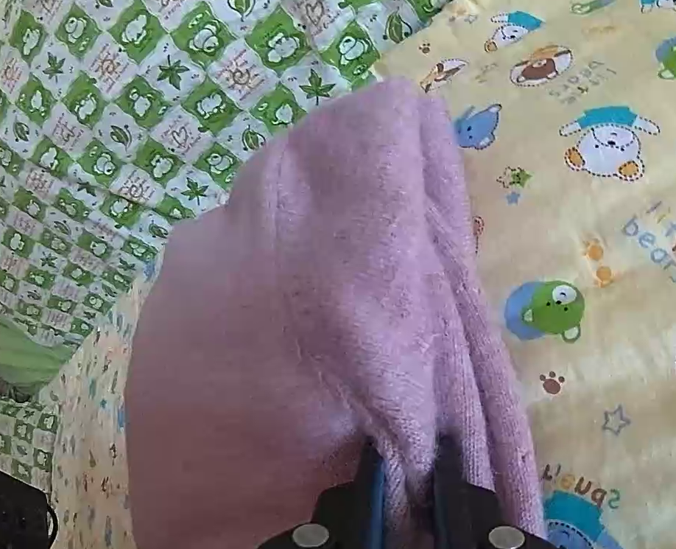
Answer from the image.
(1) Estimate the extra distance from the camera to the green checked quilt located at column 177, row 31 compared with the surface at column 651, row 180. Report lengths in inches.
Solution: 7.1
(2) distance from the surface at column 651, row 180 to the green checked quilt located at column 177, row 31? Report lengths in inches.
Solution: 13.0
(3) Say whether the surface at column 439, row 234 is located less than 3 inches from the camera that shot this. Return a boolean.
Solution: false
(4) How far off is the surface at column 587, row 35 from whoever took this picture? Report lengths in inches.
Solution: 6.6
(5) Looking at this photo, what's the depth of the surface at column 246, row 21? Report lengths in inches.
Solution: 11.7
